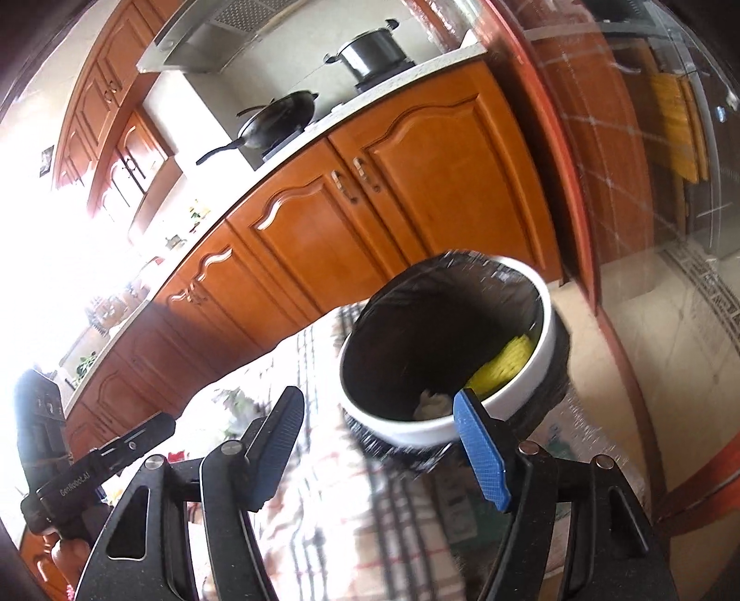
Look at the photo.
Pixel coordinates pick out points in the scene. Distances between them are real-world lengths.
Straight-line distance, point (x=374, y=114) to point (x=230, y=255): 71 cm.
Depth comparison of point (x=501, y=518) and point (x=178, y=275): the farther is point (x=178, y=275).
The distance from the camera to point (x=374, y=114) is 57 cm.
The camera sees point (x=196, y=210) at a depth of 137 cm.
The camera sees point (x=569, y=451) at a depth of 28 cm.
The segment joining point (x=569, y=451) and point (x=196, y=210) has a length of 190 cm.
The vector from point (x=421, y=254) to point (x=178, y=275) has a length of 106 cm.
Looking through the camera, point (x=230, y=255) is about 95 cm away.
